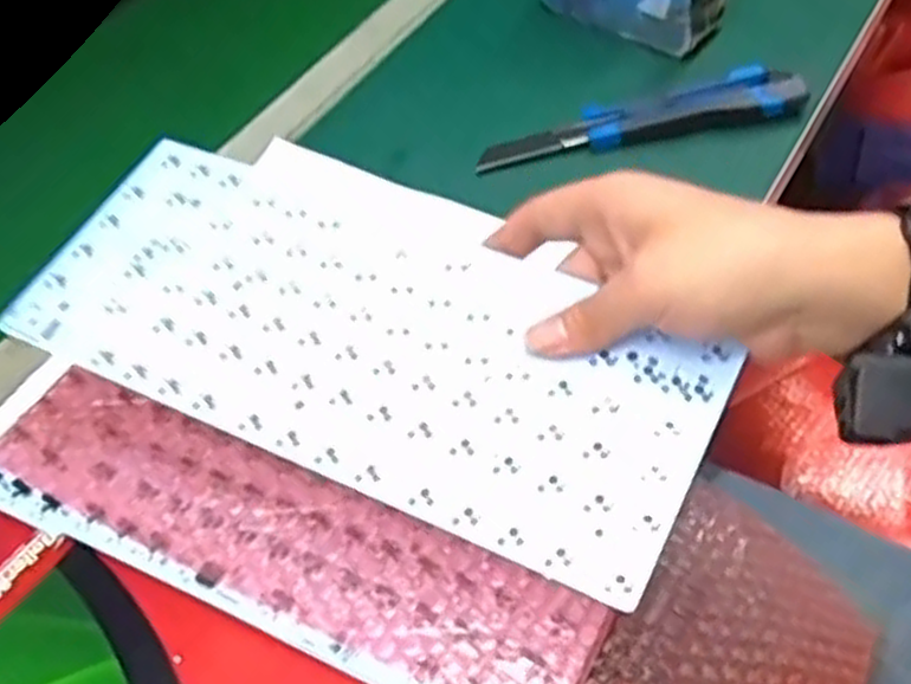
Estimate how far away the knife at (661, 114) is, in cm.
58.3
